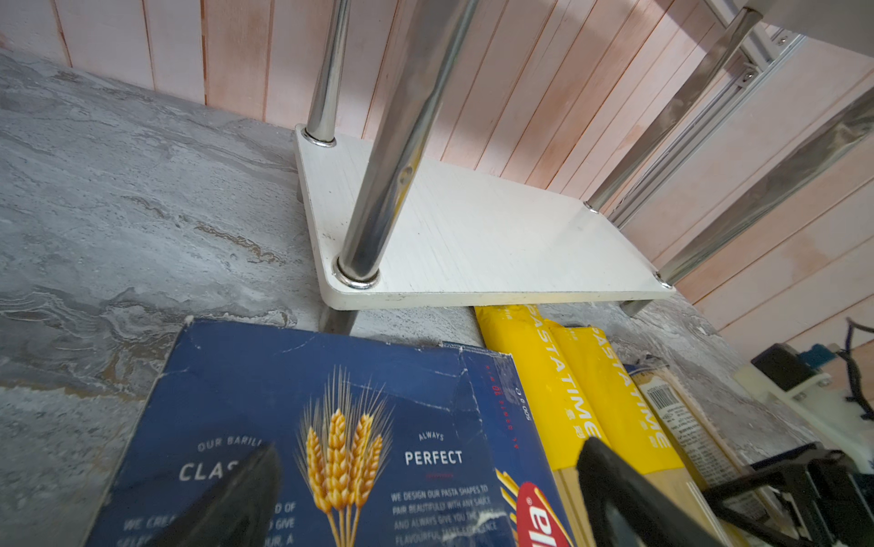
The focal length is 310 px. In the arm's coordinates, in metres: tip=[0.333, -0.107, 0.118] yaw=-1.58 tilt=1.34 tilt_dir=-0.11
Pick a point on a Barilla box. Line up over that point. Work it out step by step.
Barilla box: at (398, 430)
Where the gripper would land: (393, 490)
Offset right in the picture ≈ 0.001 m
Offset up in the picture ≈ 0.022 m
Picture right, in the arm's axes = (cos(yaw), sin(yaw)) = (cos(-1.58), sin(-1.58)) = (-0.009, -1.000)
Picture up, in the arm's axes = (-sin(yaw), cos(yaw)) = (1.000, -0.009)
Move = offset right × picture right + offset up × picture up = 0.001 × (-0.009, -1.000) + 0.022 × (1.000, -0.009) = (0.022, -0.001) m
Target = tip + move = (0.333, -0.107) + (0.022, -0.001) = (0.355, -0.108) m
Length of the move = √(0.022² + (-0.001)²) = 0.022 m
Lined up already (within 0.02 m)? 0.022 ≥ 0.02, so no
